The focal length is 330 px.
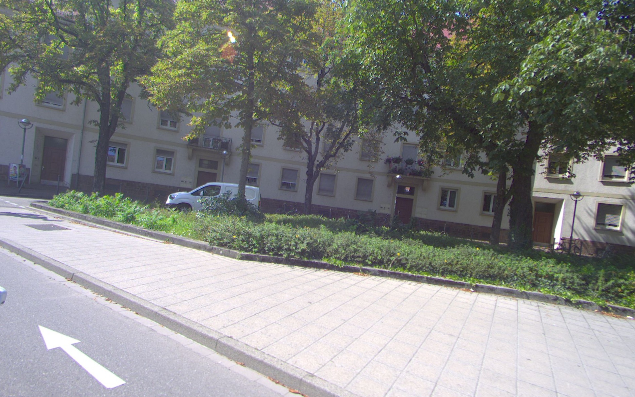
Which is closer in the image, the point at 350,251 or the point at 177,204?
the point at 350,251

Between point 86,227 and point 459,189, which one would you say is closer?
point 86,227

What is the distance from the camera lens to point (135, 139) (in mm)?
23349

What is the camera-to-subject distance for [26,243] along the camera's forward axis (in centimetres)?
634

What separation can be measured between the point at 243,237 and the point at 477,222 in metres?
21.9

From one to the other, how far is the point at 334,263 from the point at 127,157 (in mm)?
21856

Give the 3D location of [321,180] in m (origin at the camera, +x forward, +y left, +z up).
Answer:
(26.43, -0.29, 1.36)

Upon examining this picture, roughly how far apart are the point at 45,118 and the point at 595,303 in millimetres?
27502

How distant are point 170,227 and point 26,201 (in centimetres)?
936

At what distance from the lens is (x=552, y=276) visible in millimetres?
6236

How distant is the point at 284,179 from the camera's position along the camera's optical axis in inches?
1034

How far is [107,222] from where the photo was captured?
9.16 metres

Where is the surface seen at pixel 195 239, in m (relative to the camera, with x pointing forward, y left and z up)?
(7.74, 2.83, -0.93)

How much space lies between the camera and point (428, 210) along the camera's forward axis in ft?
83.1

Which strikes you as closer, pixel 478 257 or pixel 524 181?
pixel 478 257

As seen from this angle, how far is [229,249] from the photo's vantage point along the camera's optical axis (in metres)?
6.79

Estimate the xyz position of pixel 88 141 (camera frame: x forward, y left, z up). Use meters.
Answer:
(22.22, 15.17, 3.66)

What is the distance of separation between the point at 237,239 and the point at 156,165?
2013cm

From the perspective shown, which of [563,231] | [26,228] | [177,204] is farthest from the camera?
[563,231]

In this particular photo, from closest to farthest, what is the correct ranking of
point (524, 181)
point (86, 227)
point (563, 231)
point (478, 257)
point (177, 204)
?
point (478, 257) → point (86, 227) → point (524, 181) → point (177, 204) → point (563, 231)

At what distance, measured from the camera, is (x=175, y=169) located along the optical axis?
960 inches

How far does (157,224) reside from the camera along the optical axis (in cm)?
933

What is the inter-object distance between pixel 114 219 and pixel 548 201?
25.9m
